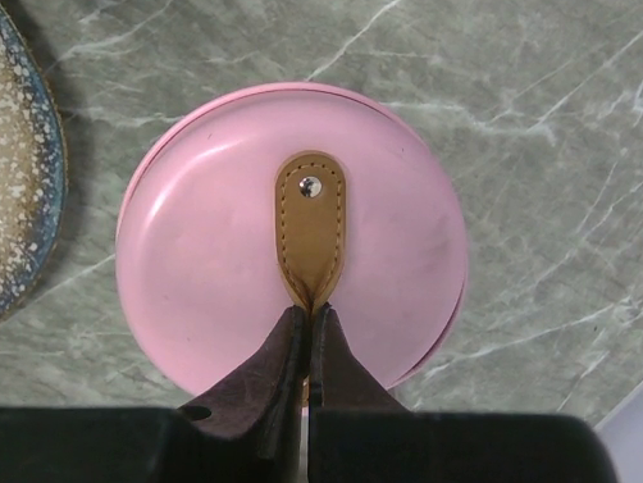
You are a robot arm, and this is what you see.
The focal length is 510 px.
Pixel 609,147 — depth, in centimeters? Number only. 34.7
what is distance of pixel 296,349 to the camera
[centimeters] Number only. 10.6
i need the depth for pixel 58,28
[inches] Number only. 10.6
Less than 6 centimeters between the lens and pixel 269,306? No
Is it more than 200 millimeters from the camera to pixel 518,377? Yes
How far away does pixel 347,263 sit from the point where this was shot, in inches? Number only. 5.5
